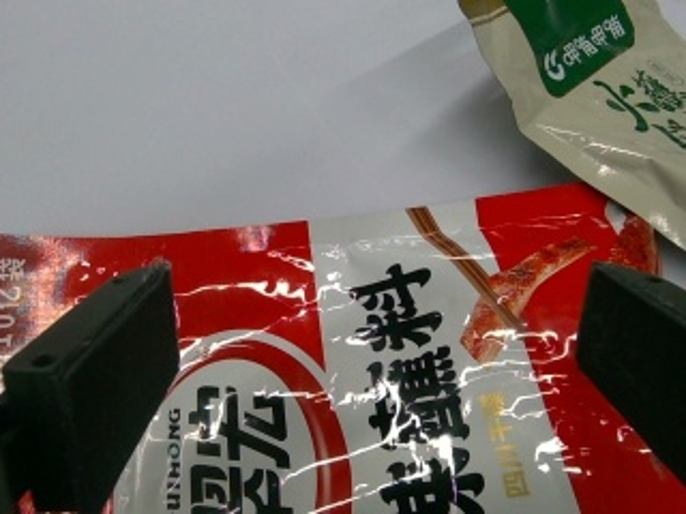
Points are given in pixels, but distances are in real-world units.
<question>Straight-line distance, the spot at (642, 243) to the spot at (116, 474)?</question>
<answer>About 15.0 centimeters, straight-line.</answer>
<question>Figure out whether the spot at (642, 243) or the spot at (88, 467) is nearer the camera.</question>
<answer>It looks like the spot at (88, 467) is nearer.</answer>
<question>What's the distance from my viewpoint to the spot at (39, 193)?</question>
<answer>18.1 centimeters, roughly.</answer>
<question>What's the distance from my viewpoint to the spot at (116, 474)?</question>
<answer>Estimated at 7.1 centimeters.</answer>
